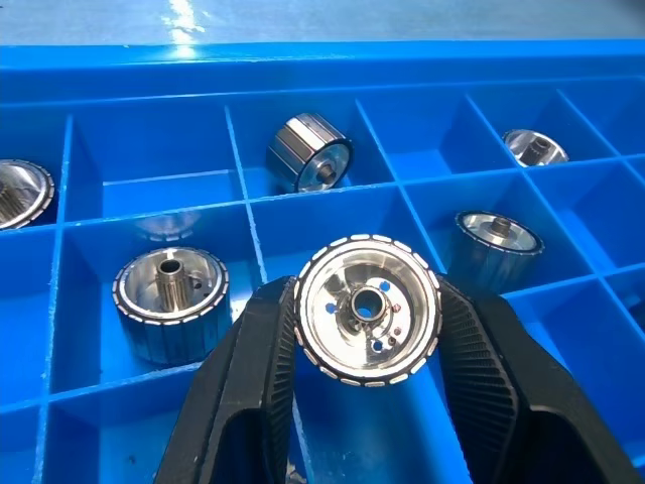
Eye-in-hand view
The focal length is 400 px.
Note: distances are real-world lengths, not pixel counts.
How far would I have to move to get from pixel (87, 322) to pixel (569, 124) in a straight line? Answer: 0.221 m
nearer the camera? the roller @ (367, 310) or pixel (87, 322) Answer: the roller @ (367, 310)
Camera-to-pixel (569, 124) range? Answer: 0.191 m
